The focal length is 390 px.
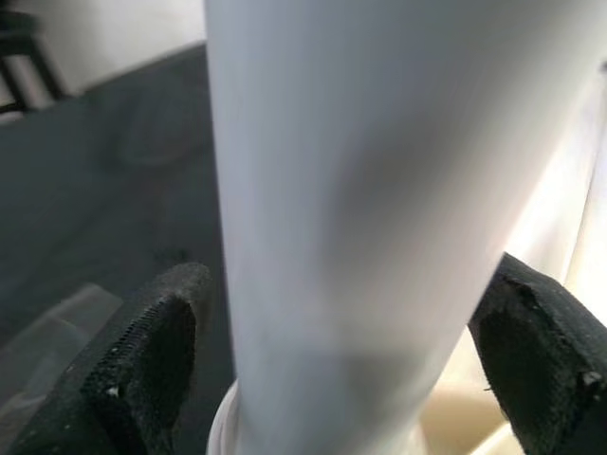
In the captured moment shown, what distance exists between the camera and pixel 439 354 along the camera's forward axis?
0.08 meters

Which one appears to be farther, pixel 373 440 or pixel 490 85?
pixel 373 440

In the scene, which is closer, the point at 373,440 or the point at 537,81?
the point at 537,81

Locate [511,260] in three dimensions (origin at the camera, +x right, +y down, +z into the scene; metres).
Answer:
(0.045, 0.008, 0.083)

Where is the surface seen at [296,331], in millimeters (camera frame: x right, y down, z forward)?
(-1, 19, 67)

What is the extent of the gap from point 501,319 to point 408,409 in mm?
28

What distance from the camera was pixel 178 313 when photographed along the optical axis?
0.258 feet

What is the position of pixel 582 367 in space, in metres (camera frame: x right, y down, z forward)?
(0.045, 0.023, 0.061)

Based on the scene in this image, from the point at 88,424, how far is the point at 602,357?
0.267ft

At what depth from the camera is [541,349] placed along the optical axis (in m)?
0.07

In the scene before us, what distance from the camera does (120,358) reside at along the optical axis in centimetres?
6.4

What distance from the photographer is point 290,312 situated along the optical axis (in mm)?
66

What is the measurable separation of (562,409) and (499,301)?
0.02 metres

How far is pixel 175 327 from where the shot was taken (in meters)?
0.08

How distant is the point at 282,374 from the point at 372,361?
1.8 centimetres

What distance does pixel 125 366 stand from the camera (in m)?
0.06

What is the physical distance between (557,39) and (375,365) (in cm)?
6.2

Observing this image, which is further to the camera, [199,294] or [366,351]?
[199,294]

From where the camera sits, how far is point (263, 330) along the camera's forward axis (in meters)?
0.07

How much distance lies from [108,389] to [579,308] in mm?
84

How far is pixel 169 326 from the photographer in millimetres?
75
